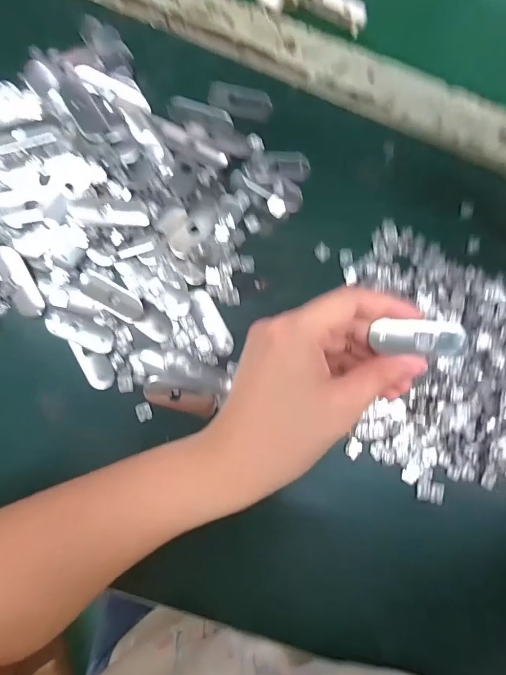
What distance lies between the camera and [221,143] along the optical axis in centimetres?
28.8

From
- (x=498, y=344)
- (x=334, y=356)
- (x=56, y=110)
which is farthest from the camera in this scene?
(x=498, y=344)

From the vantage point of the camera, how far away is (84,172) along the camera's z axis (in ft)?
0.854

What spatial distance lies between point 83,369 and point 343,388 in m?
0.183

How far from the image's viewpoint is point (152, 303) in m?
0.270

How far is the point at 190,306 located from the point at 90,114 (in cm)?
14.9

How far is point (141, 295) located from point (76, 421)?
9.8 cm

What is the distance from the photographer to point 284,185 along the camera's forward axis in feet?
0.954

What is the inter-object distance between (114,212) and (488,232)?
0.288 m

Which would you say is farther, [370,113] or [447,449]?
[370,113]

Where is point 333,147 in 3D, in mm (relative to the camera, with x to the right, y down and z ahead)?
(64, -150, 298)

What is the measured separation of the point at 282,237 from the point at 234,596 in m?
0.298

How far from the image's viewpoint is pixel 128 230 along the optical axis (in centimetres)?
27.0

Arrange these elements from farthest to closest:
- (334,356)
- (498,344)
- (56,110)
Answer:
1. (498,344)
2. (56,110)
3. (334,356)

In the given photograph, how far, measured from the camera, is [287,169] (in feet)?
0.957

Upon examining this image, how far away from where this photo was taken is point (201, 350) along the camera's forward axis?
0.903 ft

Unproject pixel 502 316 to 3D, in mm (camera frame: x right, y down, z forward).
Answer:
(191, -16, 288)

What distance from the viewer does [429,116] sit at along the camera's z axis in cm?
30.6

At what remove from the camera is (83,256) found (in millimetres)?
266

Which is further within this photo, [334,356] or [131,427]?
[131,427]

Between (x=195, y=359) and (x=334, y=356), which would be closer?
(x=334, y=356)

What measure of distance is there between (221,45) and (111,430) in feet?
1.010

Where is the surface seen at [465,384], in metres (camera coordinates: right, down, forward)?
(0.156, 0.034, 0.277)
